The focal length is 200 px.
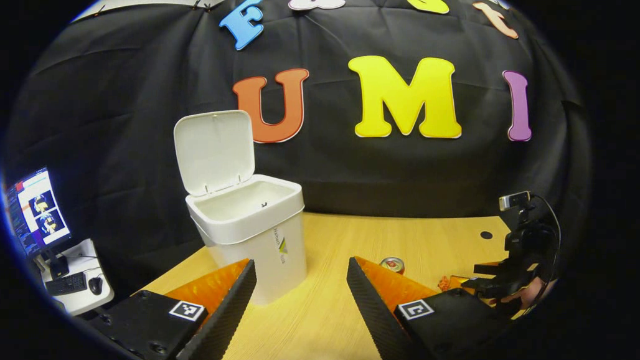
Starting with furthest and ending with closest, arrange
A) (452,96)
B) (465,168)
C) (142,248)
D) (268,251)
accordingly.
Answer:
(142,248) > (465,168) > (452,96) > (268,251)

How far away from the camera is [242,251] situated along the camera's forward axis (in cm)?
27.8

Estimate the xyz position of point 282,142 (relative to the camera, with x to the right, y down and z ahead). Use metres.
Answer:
(-0.131, -0.148, 0.677)

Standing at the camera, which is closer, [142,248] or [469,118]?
[469,118]

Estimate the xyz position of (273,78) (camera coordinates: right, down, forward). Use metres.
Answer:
(-0.160, -0.414, 0.617)

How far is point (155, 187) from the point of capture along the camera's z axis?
0.65 meters

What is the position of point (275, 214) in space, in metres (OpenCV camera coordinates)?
(-0.073, 0.065, 0.319)

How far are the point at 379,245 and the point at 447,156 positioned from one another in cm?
38.3

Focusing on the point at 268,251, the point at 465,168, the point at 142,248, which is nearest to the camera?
the point at 268,251

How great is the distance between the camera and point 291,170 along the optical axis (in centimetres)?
70.0

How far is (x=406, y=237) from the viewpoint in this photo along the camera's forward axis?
1.905 ft

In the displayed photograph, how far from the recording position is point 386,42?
1.531ft

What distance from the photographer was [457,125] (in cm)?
48.6

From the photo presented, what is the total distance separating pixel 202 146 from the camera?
352 millimetres

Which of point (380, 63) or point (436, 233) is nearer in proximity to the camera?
point (380, 63)

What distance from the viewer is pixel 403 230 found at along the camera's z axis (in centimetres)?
62.4

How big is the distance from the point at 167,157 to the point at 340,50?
839mm

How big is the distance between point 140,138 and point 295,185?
743 millimetres

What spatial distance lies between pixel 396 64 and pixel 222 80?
26.44 inches

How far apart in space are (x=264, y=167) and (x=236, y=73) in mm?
457

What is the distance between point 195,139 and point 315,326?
1.614ft

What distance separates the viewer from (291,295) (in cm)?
38.7
